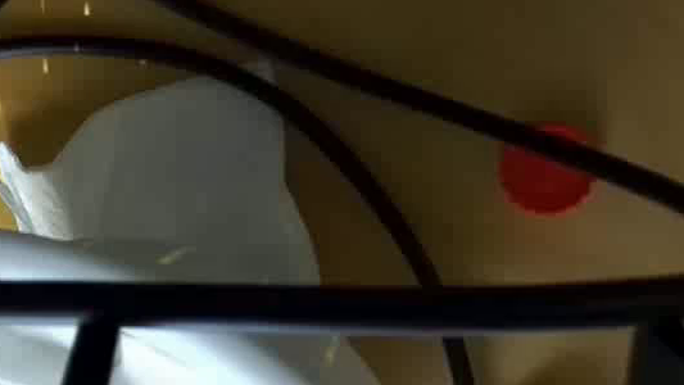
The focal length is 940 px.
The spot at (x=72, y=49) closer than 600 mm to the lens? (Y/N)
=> Y
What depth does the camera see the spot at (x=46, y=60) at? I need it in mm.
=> 373 mm
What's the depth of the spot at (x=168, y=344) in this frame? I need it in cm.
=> 21.2 cm
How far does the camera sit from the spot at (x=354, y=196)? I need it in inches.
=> 14.2 in
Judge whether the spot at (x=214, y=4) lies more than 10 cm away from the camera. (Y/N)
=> Y
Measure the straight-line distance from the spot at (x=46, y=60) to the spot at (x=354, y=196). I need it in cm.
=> 13.7 cm
